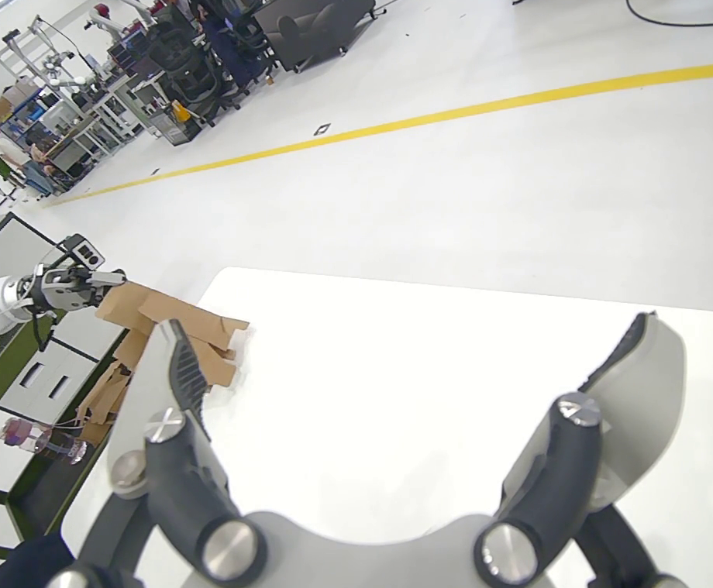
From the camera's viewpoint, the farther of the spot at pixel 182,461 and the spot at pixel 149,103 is the spot at pixel 149,103.
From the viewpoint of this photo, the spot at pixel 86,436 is 0.99 metres away.
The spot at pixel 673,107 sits 1.24 metres from the camera.
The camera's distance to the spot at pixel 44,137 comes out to 4.46 metres.
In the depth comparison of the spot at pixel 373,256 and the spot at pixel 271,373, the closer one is the spot at pixel 271,373.
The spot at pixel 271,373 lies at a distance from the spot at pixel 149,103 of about 4.03 metres.
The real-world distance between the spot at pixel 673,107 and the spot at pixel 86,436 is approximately 2.23 metres.
